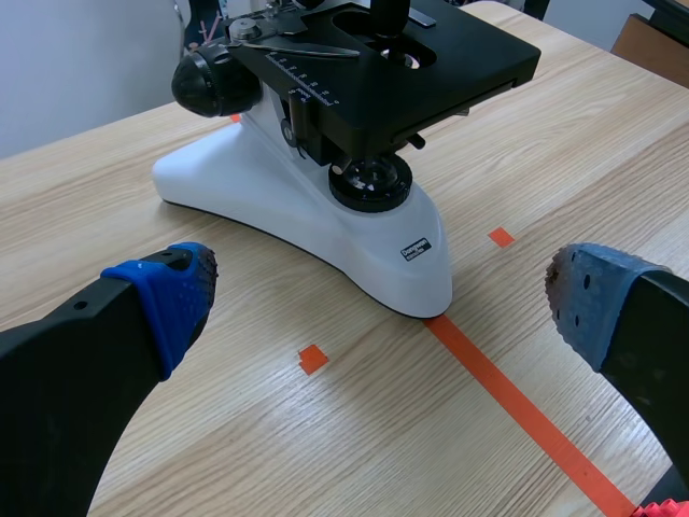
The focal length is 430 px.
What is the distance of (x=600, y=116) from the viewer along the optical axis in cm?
54.5

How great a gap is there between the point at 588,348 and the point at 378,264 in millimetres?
223

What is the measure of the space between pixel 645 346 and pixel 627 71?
2.327 ft

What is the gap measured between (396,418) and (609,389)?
0.17 m

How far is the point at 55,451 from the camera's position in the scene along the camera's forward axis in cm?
6.7

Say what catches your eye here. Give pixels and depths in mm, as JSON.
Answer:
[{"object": "black knob", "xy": [210, 79], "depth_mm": 308}]

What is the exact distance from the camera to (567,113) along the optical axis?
547 mm

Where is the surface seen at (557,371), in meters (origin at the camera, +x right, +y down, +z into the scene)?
(0.162, 0.081, 0.326)

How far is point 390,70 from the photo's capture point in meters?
0.23

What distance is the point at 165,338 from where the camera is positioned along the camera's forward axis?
9.4cm

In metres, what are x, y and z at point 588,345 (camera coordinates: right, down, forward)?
(0.057, 0.019, 0.099)

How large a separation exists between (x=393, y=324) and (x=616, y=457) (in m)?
0.18

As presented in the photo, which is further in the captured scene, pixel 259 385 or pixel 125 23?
pixel 125 23

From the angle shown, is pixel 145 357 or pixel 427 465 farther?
pixel 427 465

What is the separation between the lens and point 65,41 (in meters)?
1.15

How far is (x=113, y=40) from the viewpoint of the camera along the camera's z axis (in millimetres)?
1238

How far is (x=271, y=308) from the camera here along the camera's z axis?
356 mm

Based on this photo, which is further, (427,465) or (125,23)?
(125,23)
